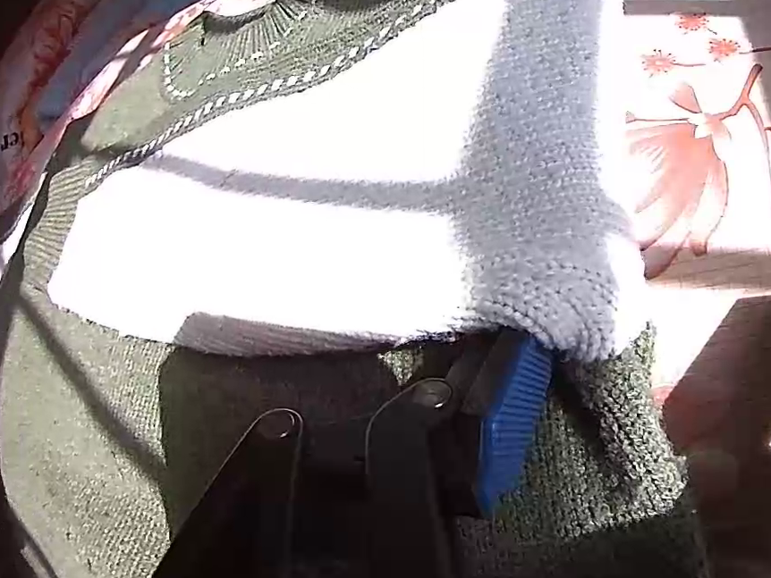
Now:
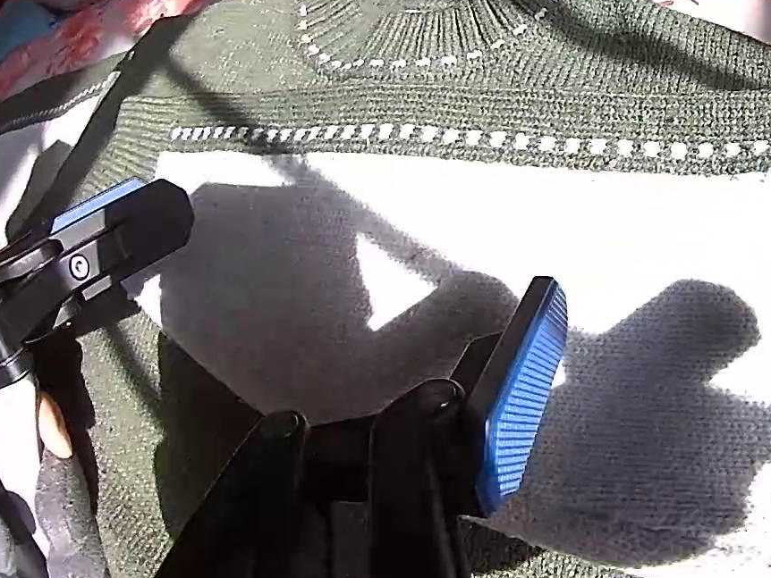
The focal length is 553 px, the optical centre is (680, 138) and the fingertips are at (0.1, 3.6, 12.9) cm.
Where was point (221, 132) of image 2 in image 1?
[114, 163]
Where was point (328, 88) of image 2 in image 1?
[180, 105]
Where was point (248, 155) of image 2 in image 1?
[130, 168]
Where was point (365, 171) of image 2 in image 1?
[195, 138]
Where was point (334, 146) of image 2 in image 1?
[179, 133]
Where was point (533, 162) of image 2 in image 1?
[298, 89]
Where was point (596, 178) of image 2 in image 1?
[336, 80]
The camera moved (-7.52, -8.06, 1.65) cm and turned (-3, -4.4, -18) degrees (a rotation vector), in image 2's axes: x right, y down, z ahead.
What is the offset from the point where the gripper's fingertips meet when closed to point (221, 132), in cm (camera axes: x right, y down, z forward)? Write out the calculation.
Same point in image 1: (114, 163)
Lens distortion: too large to triangulate
Depth ≈ 16.5 cm
Right of the camera ≈ -18.5 cm
Down from the camera ≈ -0.2 cm
Offset = (right, down, depth) − fingertips = (-18.5, -0.2, 16.5) − (0.1, 3.6, 12.9) = (-18.6, -3.8, 3.6) cm
Between the fingers? no
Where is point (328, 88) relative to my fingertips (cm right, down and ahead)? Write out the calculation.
Same point in image 1: (180, 105)
Lens distortion: too large to triangulate
Depth ≈ 18.5 cm
Right of the camera ≈ -13.8 cm
Down from the camera ≈ -2.0 cm
Offset = (right, down, depth) − fingertips = (-13.8, -2.0, 18.5) − (0.1, 3.6, 12.9) = (-13.9, -5.6, 5.6) cm
Between the fingers? no
